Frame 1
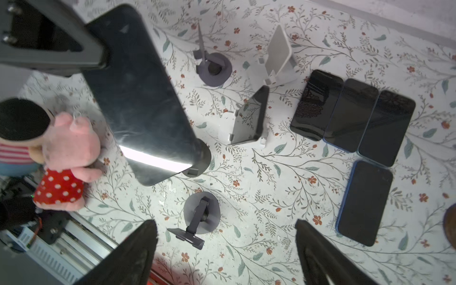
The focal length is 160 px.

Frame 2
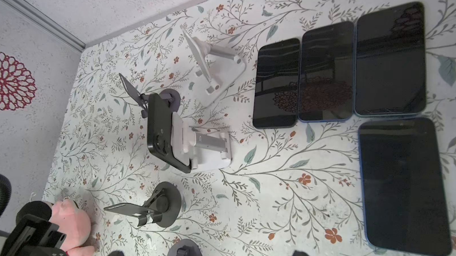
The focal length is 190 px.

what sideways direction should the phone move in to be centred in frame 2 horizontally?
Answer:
Left.
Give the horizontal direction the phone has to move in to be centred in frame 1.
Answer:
Left.
